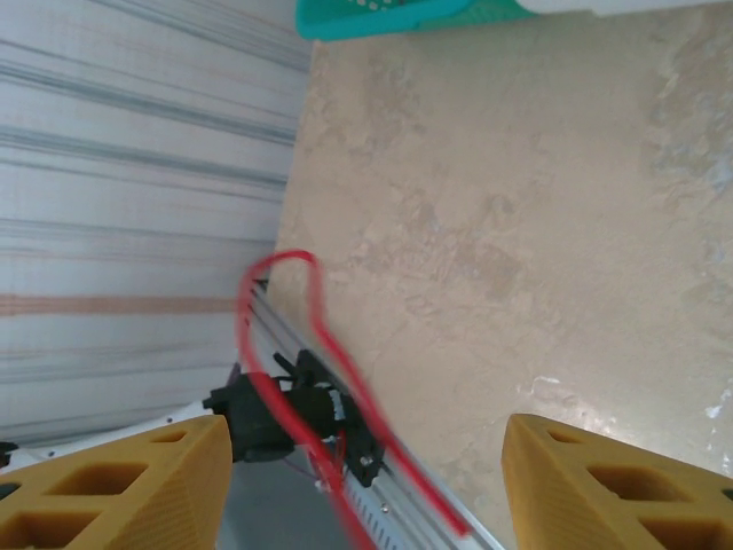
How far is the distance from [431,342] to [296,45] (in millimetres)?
518

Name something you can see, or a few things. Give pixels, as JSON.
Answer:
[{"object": "red cable", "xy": [329, 343]}]

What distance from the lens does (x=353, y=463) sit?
510 millimetres

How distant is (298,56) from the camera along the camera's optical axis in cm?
69.8

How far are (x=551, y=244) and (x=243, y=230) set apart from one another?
1.779ft

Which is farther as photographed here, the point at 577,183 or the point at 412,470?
the point at 412,470

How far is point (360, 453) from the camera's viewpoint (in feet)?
1.643

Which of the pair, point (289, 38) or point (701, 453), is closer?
point (701, 453)

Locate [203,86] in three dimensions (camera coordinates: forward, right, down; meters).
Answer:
(0.642, -0.230, -0.266)

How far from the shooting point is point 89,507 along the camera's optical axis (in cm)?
6.0

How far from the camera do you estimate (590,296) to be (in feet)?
1.002

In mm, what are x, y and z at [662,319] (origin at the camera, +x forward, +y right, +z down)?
(269, 180, 28)

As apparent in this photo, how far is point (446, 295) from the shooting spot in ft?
1.362

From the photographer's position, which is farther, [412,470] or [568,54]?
[412,470]

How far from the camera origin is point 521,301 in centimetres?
34.9

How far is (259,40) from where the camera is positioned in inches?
25.95

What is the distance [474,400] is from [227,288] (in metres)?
0.516

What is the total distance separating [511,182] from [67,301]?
626mm
